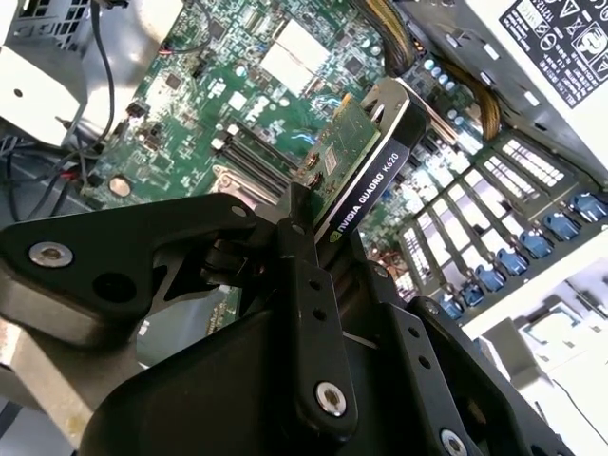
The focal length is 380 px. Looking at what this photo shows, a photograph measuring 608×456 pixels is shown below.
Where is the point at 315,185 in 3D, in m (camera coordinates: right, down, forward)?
(0.005, -0.016, 0.144)

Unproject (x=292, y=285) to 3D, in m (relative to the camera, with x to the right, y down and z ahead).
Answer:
(-0.003, 0.013, 0.087)

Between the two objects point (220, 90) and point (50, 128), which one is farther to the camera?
point (220, 90)

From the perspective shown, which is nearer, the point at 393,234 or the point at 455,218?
the point at 455,218

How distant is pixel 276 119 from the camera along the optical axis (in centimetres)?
34.3

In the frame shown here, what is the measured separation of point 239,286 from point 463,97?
0.298 metres

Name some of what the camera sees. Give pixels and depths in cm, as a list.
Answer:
- gpu (367, 166): 12.2 cm

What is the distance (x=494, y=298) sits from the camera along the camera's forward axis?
0.889 feet

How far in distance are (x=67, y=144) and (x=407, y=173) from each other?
0.336 meters

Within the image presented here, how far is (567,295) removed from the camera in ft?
1.535

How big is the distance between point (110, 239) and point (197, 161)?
30.2 cm

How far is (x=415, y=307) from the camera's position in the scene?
0.358ft

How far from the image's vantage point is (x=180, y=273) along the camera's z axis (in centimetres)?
10.0

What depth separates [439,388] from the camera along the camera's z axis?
0.073 metres

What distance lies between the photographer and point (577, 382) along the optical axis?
56.9 centimetres

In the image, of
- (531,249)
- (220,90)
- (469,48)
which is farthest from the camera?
(220,90)

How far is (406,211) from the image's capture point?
391 millimetres

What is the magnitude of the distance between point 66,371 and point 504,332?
1.457ft
